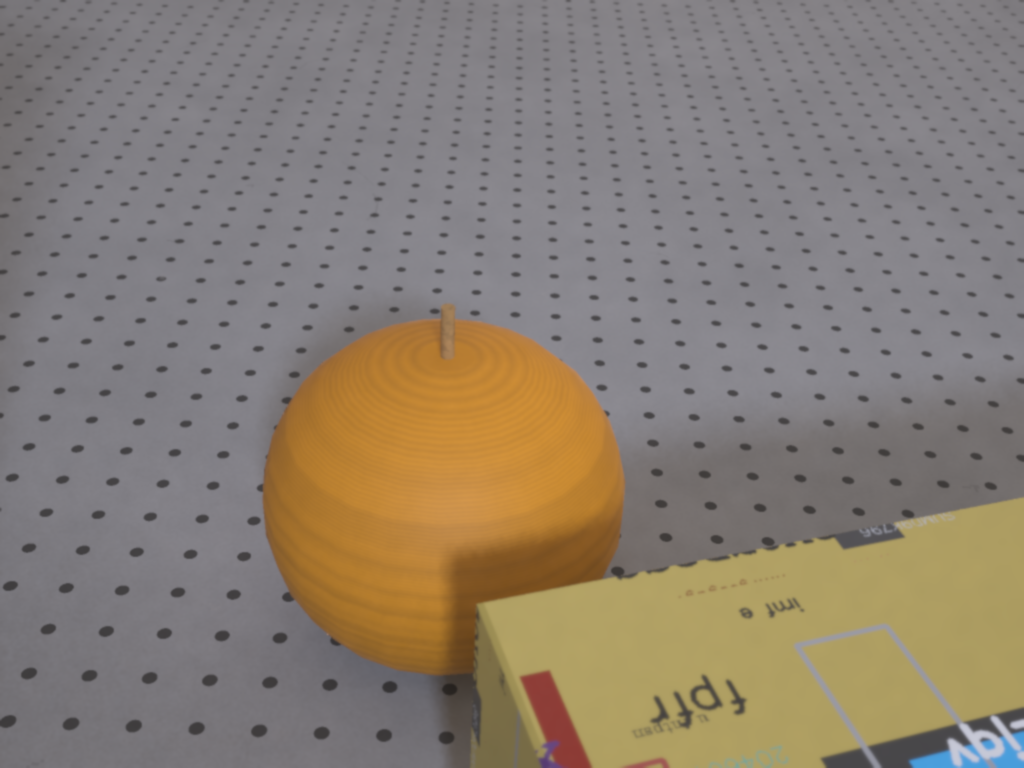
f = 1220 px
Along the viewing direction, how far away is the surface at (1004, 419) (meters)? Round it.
0.32 m
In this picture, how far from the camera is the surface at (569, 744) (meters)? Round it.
0.15 m
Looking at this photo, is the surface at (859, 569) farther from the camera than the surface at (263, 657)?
no
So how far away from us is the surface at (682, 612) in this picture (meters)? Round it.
0.17 m
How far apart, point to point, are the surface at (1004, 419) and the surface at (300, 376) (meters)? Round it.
0.19 m
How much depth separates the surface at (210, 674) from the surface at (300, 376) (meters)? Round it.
0.08 m
